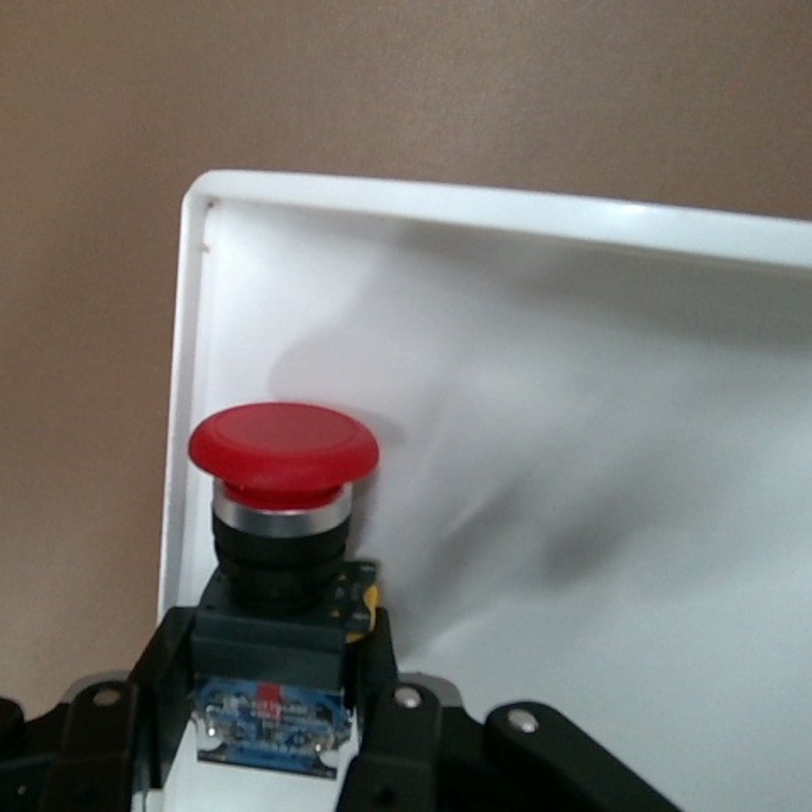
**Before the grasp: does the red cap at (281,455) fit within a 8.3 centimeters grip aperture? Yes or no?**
Yes.

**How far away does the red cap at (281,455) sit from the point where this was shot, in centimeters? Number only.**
12.9

